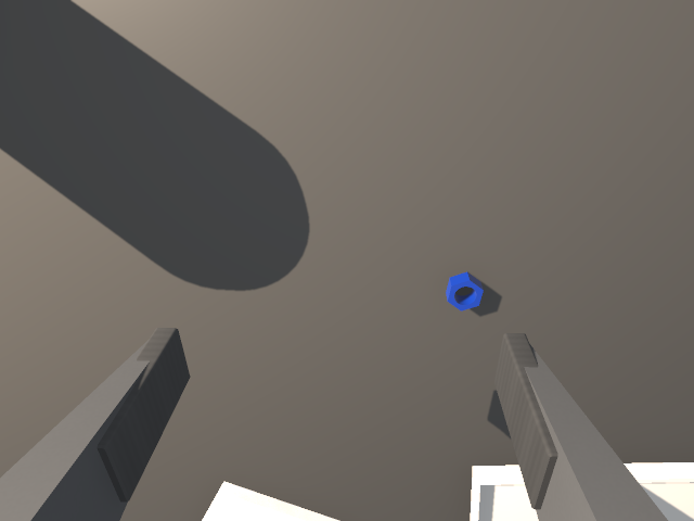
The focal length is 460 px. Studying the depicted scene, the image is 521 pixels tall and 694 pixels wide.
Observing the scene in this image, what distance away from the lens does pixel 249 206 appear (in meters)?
0.22

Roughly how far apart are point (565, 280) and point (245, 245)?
0.16 m

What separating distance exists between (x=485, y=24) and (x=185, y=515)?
1.211 feet

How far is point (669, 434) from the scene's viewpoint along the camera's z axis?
271 millimetres

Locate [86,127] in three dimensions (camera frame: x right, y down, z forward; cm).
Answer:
(-11.5, -5.9, 21.0)

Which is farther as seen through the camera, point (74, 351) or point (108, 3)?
point (74, 351)

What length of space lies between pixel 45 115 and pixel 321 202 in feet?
0.41

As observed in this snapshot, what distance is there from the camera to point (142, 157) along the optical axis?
21.5 centimetres

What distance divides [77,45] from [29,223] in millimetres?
94

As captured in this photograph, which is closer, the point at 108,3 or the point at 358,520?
the point at 108,3

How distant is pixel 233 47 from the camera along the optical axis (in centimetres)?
18.8

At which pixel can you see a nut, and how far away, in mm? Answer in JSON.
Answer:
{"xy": [467, 299], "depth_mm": 232}

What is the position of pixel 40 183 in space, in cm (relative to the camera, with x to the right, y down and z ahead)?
(-14.4, -3.6, 22.5)

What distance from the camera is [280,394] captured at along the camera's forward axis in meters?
0.28

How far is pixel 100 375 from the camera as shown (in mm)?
283

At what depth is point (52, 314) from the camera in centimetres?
26.3

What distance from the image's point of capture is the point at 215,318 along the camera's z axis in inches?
10.07
